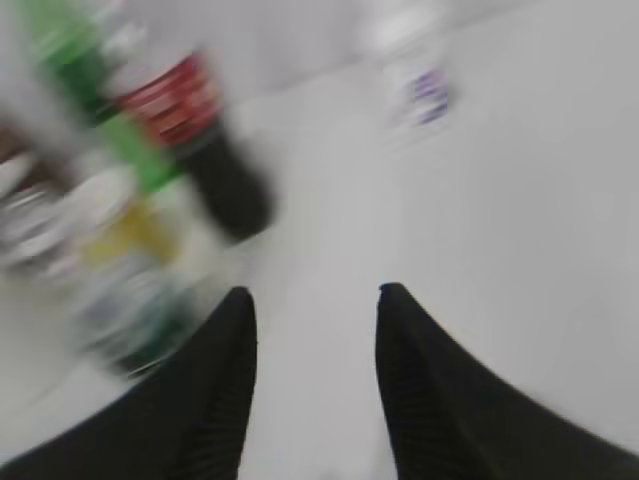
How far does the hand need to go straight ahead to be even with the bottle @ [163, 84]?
207 mm
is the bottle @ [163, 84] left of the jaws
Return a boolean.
true
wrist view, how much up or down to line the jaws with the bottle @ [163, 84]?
26 mm up
